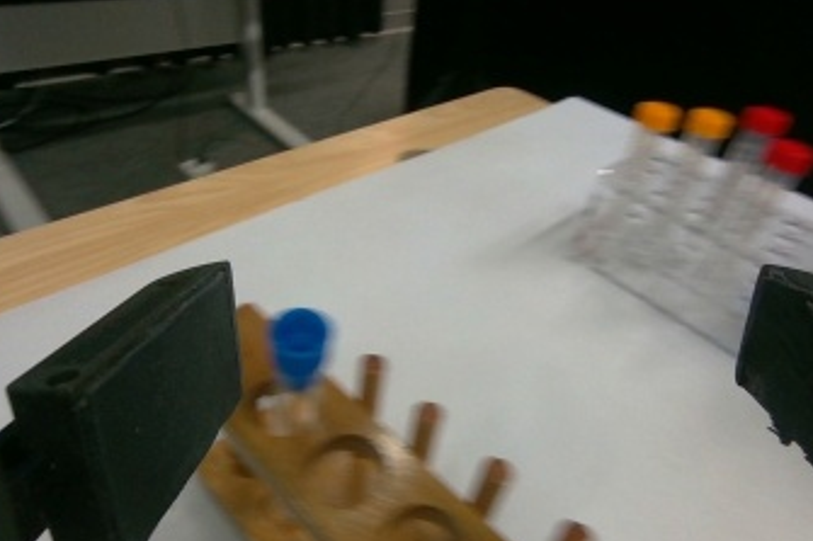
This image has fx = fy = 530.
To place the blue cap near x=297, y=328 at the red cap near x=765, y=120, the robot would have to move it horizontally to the right in the image.
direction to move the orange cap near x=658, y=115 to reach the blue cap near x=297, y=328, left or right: left
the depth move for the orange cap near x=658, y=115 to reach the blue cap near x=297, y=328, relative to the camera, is closer
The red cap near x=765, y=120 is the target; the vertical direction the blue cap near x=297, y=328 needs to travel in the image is up.
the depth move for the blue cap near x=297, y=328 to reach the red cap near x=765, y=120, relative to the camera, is farther
